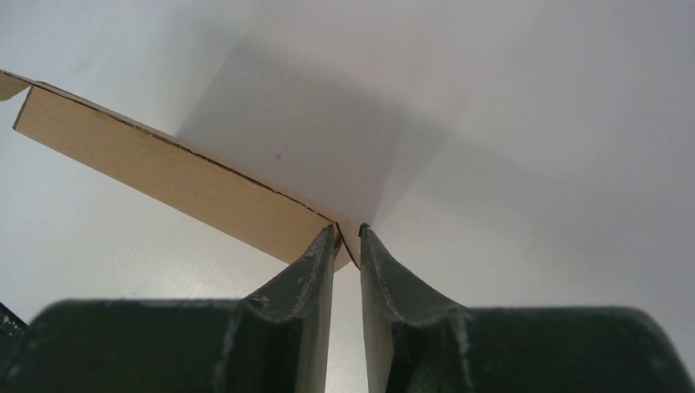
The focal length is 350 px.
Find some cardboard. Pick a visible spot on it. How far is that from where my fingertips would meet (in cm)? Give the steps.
Where the fingertips would meet: pixel (346, 236), depth: about 14.9 cm
Cardboard: pixel (254, 210), depth: about 17.4 cm
Forward = object depth - fingertip depth = 17.4 - 14.9 = 2.5 cm
Right of the fingertips: about -4.6 cm
Down from the fingertips: about -1.0 cm
Straight-line distance = sqrt(forward^2 + right^2 + down^2) = sqrt(2.5^2 + (-4.6)^2 + (-1.0)^2) = 5.3 cm
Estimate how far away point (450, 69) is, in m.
0.31
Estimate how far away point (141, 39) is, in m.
0.35
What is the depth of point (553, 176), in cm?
28.8
